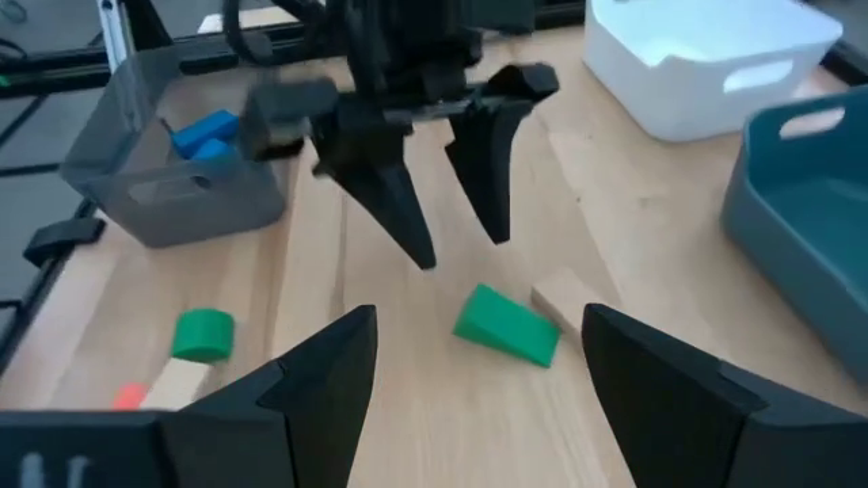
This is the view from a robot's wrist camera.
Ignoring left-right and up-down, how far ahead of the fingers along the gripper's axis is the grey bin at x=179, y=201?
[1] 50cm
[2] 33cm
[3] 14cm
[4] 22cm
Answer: [4]
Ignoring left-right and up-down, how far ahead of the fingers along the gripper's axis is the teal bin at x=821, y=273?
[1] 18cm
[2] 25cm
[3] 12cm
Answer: [3]
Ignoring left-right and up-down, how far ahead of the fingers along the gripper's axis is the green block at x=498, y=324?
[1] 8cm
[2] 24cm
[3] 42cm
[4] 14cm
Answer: [4]
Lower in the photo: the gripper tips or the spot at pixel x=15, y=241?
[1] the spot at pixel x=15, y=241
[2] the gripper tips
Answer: [2]
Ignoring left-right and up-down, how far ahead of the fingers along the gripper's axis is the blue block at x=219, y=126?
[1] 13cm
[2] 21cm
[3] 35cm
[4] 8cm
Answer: [3]
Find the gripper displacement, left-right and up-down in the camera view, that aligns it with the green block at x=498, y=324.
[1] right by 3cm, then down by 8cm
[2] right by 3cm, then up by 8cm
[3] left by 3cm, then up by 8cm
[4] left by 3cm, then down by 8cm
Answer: [1]
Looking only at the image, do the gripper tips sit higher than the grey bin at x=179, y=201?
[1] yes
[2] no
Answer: [2]
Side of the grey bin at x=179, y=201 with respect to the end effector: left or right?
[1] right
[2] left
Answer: [2]
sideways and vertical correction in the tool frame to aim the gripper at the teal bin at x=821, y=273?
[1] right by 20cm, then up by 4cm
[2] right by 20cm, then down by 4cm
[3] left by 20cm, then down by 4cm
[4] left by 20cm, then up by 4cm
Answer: [2]
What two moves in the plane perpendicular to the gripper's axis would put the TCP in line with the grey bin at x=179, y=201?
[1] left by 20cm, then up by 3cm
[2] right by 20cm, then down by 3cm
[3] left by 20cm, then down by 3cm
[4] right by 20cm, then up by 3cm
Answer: [3]
